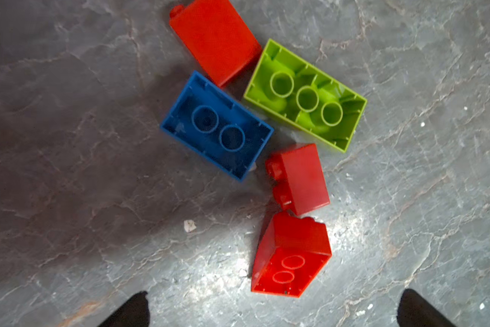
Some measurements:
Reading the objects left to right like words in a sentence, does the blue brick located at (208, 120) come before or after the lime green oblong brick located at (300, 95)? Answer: before
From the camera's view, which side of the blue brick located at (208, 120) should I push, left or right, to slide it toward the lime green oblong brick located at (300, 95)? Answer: left
